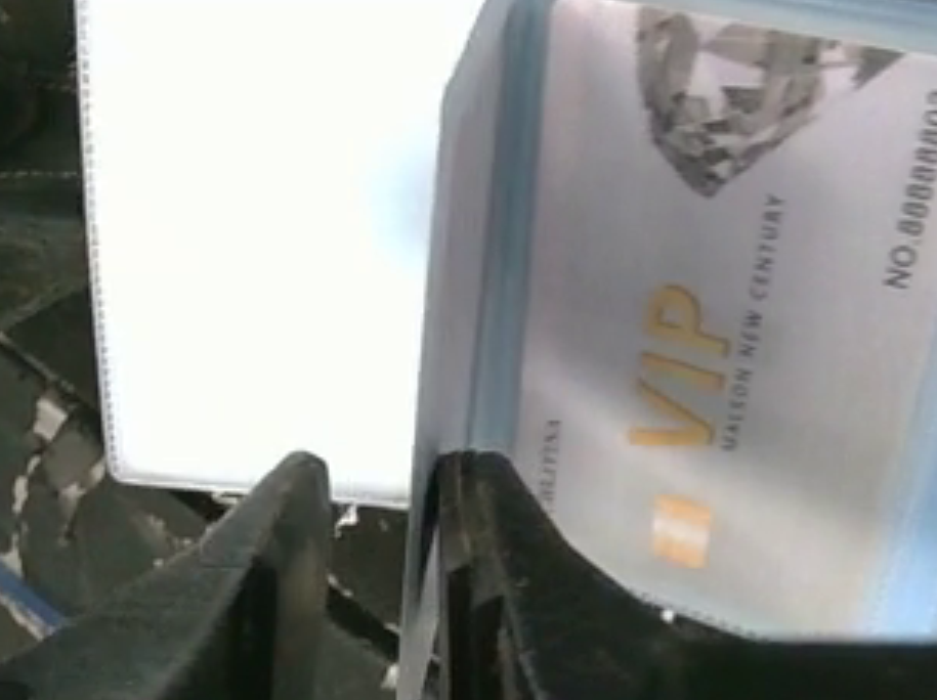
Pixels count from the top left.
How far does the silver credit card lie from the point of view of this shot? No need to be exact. It's roughly 0.15 m from the lens.
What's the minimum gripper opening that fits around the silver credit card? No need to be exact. My estimate is 0.05 m.
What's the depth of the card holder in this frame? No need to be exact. Its depth is about 0.14 m.
